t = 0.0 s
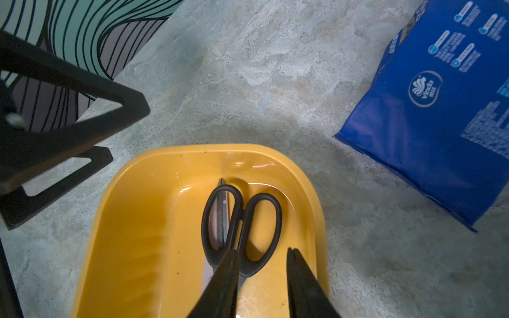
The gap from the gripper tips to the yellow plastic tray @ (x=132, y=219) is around 11.9 centimeters.
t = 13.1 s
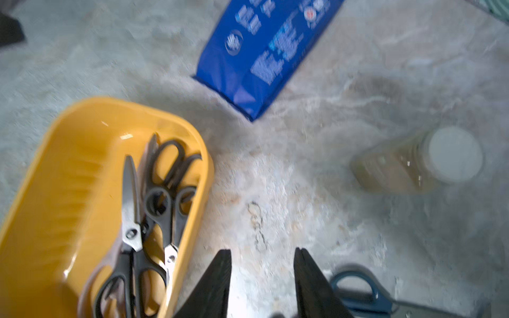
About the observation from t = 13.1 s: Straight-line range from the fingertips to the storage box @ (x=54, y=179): 22.7 centimeters.
